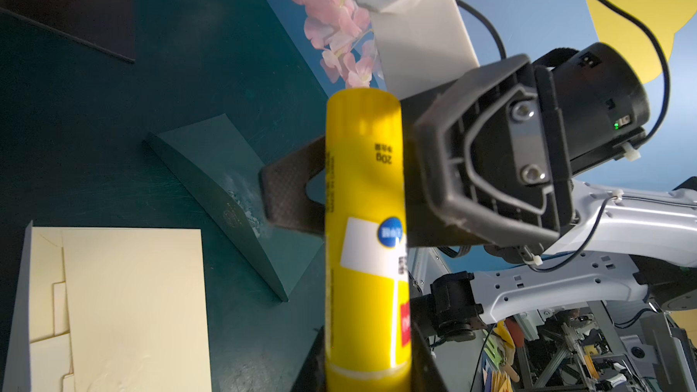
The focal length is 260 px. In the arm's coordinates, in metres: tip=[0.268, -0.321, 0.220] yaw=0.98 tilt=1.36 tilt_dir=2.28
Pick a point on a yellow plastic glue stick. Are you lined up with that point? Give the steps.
Yellow plastic glue stick: pixel (365, 209)
Going straight down, the gripper lands at: (151, 382)
Offset right in the image ≈ -0.034 m (measured parallel to the ground, though from here the point appears right of the landing spot)
Offset up in the image ≈ 0.016 m
Image right, in the arm's axes = (cos(yaw), sin(yaw)) = (cos(0.98), sin(0.98)) = (0.557, 0.830)
Image up, in the arm's axes = (-sin(yaw), cos(yaw)) = (-0.830, 0.557)
Move = offset right × image right + offset up × image up = -0.034 × (0.557, 0.830) + 0.016 × (-0.830, 0.557) = (-0.032, -0.019) m
Target = tip + move = (0.268, -0.321) + (-0.032, -0.019) = (0.236, -0.340) m
Distance to move = √((-0.032)² + (-0.019)²) = 0.037 m
Lined up (within 0.02 m)? 0.037 ≥ 0.02, so no
